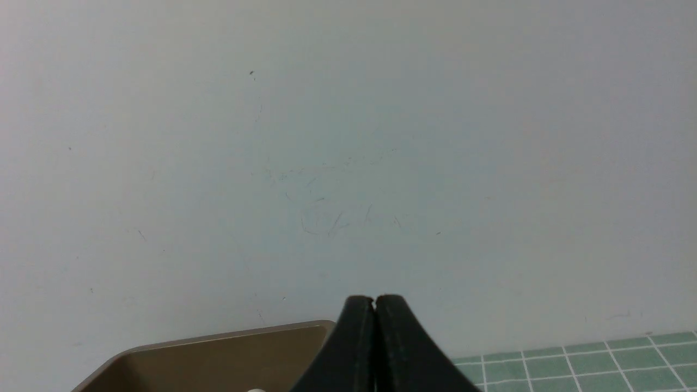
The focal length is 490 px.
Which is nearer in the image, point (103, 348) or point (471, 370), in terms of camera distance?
point (471, 370)

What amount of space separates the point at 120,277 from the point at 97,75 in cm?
25.8

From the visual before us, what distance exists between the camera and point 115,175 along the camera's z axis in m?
0.61

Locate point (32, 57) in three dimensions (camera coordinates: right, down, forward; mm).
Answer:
(-381, -172, 577)

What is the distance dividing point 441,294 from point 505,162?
0.17 meters

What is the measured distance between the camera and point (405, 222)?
57.0 cm

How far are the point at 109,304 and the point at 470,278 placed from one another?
47.6cm

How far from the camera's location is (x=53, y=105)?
0.59m

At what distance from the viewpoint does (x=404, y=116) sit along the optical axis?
535 mm

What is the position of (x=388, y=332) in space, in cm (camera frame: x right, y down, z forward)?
(0.6, 2.5, 9.6)

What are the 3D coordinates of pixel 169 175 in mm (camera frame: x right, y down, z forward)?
(-229, -36, 598)

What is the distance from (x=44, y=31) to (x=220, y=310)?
0.39m

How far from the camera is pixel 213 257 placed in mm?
623

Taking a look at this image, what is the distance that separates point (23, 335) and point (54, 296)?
92 mm

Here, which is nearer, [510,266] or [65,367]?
[510,266]

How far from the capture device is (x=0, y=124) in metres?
0.61

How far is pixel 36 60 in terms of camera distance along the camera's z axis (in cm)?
57.8

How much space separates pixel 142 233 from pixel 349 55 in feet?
1.13

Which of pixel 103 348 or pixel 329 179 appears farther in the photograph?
pixel 103 348

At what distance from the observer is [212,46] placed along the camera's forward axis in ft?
1.78

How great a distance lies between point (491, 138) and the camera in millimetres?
528
